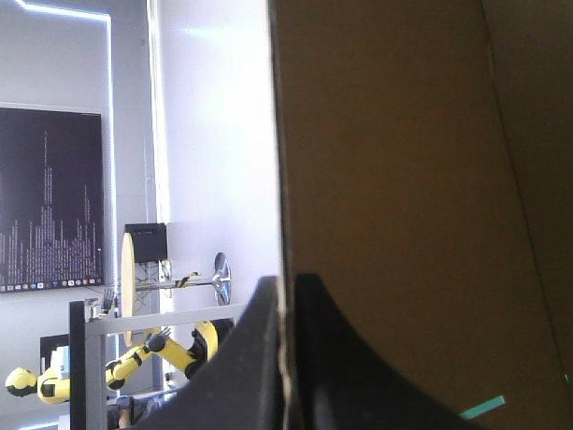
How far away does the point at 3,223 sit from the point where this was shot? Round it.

Roughly 11 feet.

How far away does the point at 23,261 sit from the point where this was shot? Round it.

Roughly 11 feet.

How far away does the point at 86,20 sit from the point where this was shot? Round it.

Roughly 12 feet.

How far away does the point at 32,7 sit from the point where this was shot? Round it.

Roughly 12 feet.

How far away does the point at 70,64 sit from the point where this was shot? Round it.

Roughly 12 feet.

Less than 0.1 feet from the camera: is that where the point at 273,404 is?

No.

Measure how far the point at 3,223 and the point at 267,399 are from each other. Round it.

Roughly 13 feet.

